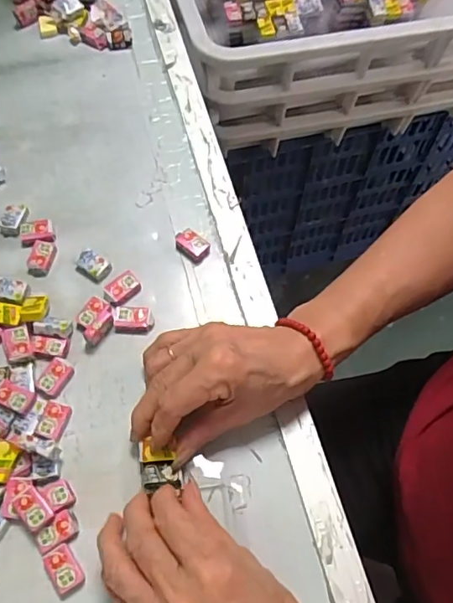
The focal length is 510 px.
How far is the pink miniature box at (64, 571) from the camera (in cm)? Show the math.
Edges: (53, 548), (75, 592)
True span ≈ 3.1 cm
Span in the image = sqrt((75 - 53)^2 + (592 - 548)^2) = 49 px
Depth = focal length * true span / span in the image = 510 * 3.1 / 49 = 32.3 cm
